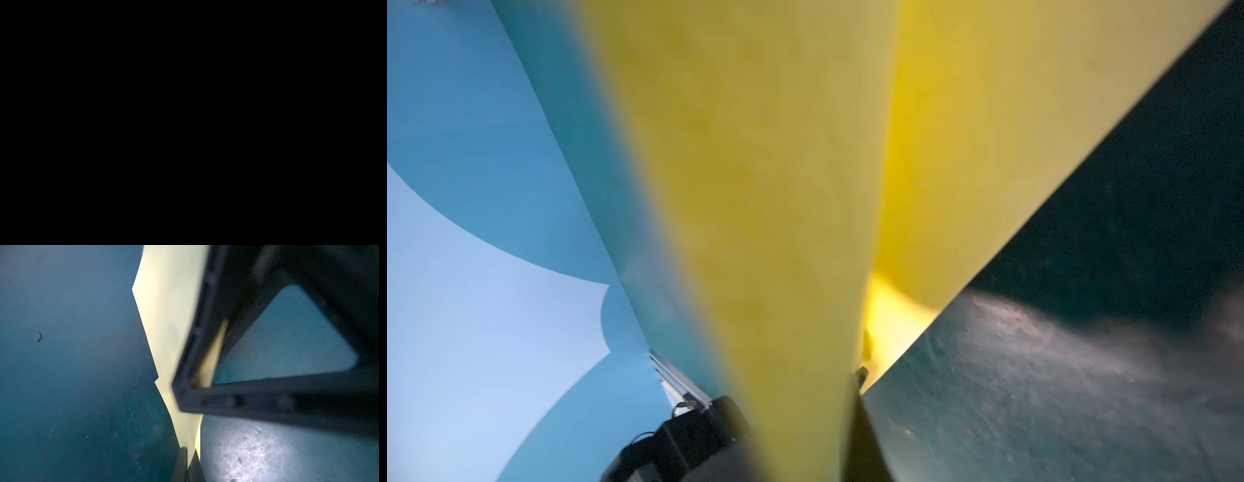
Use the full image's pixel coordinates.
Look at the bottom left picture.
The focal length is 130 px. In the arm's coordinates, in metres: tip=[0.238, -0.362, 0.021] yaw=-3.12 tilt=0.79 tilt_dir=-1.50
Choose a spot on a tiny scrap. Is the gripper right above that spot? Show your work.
Tiny scrap: at (38, 338)
Spot straight below the gripper: (187, 442)
Offset right in the picture ~ -0.157 m
Offset up in the picture ~ 0.092 m
Picture right, in the arm's axes = (cos(yaw), sin(yaw)) = (cos(-3.12), sin(-3.12)) = (-1.000, -0.022)
Picture up, in the arm's axes = (-sin(yaw), cos(yaw)) = (0.022, -1.000)
Move = offset right * picture right + offset up * picture up = -0.157 * (-1.000, -0.022) + 0.092 * (0.022, -1.000) = (0.159, -0.089) m
Goal = tip + move = (0.238, -0.362) + (0.159, -0.089) = (0.397, -0.451) m
Distance to move = sqrt(0.159**2 + (-0.089)**2) = 0.182 m
Lined up (within 0.02 m)? 0.182 >= 0.02, so no
